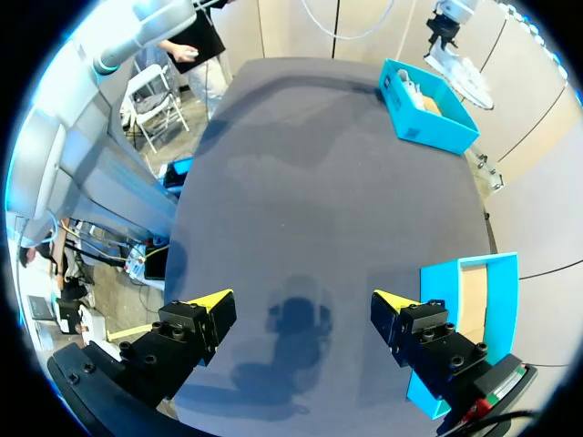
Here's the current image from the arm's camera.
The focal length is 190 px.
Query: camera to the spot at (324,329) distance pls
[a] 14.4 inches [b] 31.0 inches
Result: a
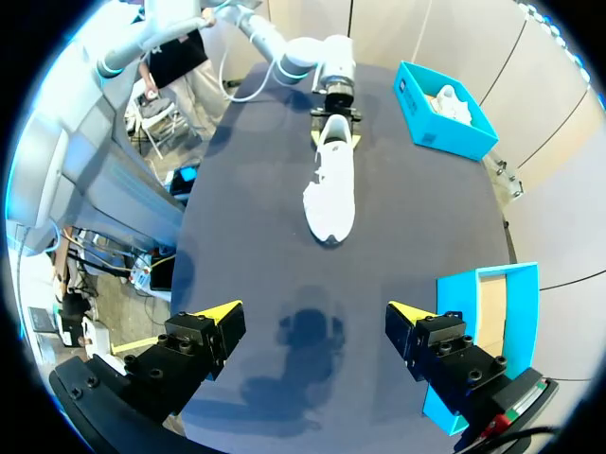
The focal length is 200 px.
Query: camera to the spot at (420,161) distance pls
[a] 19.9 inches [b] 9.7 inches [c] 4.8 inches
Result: a
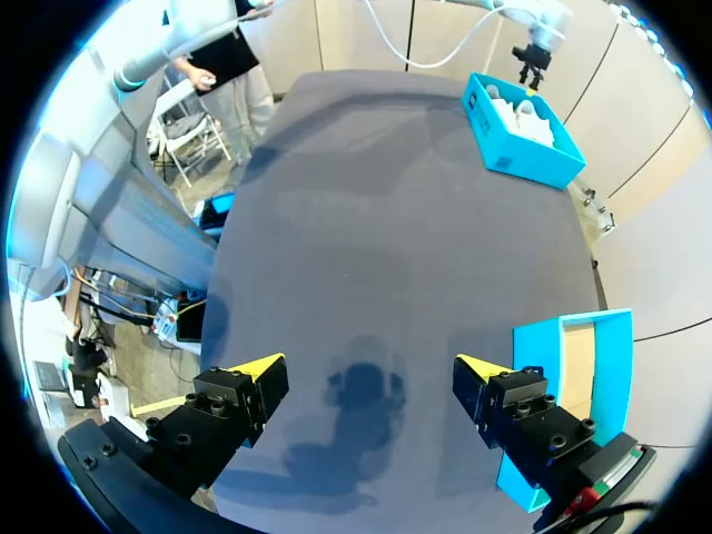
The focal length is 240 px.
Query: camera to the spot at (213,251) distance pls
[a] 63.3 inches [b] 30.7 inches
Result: b
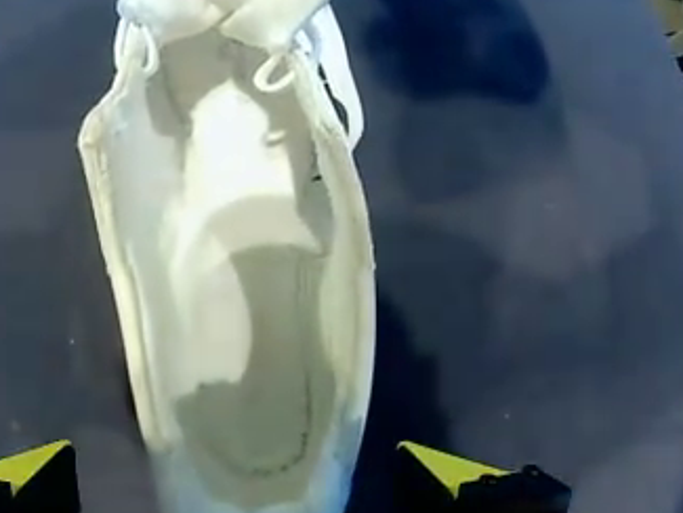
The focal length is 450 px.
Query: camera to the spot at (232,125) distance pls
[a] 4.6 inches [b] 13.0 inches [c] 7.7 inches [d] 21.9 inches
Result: c
